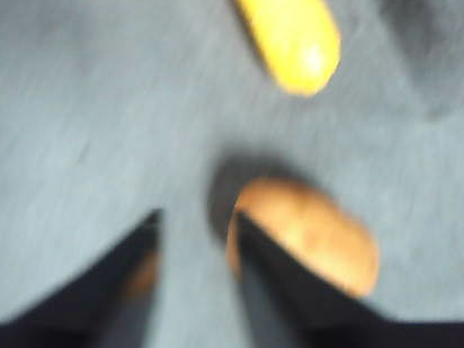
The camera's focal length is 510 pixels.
Before grasping the long yellow cob near (291, 20), what lateral and vertical alignment move is needed, in meters?
Answer: right 0.050 m, up 0.027 m
What side-to-side motion aligns the claw with the tan potato near (303, 220), in meters?
Answer: right 0.052 m
How far forward of the tool tip is the long yellow cob near (291, 20), along the tool axis, in meters?
Answer: about 0.159 m
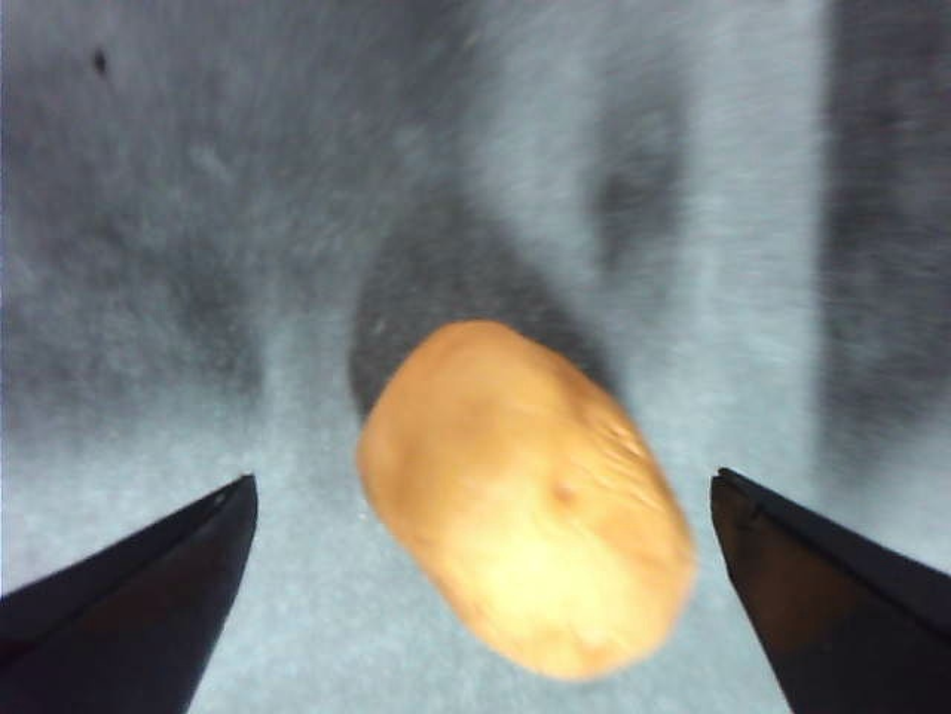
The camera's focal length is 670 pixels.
Before grasping the potato near (507, 472), what lateral and vertical alignment move is needed, in meters?
Answer: right 0.004 m, up 0.007 m
